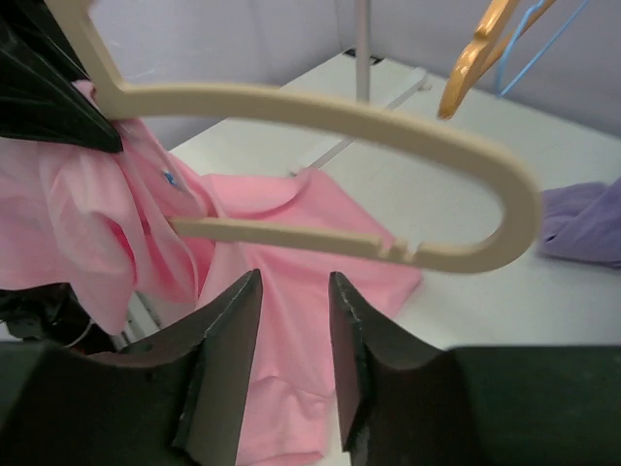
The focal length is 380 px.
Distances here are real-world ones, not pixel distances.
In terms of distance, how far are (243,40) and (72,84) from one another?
0.668 metres

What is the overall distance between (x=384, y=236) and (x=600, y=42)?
432mm

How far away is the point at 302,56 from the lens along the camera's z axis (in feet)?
2.954

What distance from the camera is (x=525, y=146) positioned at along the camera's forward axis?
2.011ft

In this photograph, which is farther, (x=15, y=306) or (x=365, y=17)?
(x=365, y=17)

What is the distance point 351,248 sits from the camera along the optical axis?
22.6 cm

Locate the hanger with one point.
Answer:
(408, 131)

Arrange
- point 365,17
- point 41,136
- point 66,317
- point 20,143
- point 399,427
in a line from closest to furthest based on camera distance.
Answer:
1. point 399,427
2. point 41,136
3. point 20,143
4. point 66,317
5. point 365,17

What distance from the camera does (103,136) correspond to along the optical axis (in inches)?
8.37

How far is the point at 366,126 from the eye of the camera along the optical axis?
0.165 meters

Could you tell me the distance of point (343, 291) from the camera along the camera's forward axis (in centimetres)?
12.2

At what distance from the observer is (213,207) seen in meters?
0.261

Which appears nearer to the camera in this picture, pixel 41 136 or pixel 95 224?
pixel 41 136

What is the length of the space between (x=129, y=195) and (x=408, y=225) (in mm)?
399

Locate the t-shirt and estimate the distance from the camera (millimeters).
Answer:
(291,369), 416 millimeters

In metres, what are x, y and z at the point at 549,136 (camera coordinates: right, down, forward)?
(0.393, -0.168, 0.618)

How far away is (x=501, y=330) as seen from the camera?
16.89 inches

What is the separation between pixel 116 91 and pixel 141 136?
2.9 centimetres

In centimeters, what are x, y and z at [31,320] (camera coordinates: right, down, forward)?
(-31.7, 9.3, 42.6)
